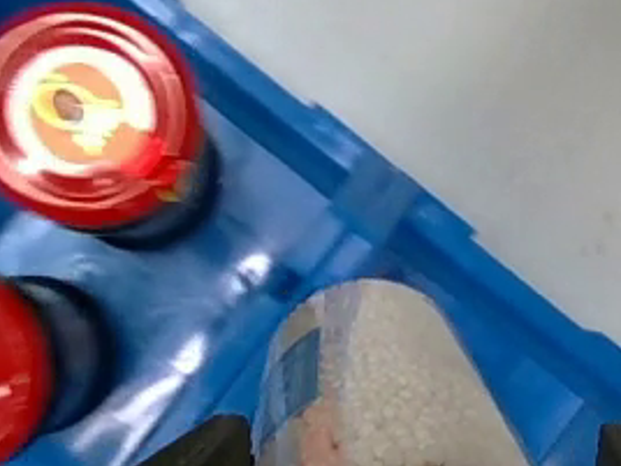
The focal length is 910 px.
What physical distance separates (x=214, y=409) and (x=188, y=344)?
0.362ft

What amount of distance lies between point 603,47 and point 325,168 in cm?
15.5

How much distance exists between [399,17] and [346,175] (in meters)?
0.099

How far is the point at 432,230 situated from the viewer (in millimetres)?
366

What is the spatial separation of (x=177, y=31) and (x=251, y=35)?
0.062m

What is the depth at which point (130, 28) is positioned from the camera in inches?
11.24

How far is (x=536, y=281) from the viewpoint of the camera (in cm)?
42.3

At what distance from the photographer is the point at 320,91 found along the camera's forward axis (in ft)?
1.396

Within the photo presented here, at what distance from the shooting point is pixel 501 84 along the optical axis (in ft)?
1.407

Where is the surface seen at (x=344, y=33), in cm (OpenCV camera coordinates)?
(1.7, -8.9, 42.8)

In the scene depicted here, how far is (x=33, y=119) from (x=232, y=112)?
13.1 cm

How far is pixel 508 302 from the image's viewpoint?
1.210 feet

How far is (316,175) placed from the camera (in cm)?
39.9

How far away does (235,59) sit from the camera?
371 mm

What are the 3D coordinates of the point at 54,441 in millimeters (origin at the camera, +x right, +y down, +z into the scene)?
(-110, 91, 407)

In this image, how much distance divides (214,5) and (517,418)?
0.232 meters

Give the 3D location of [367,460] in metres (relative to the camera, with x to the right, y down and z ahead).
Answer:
(0.008, 0.034, 0.134)

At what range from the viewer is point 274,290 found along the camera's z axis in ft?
1.011
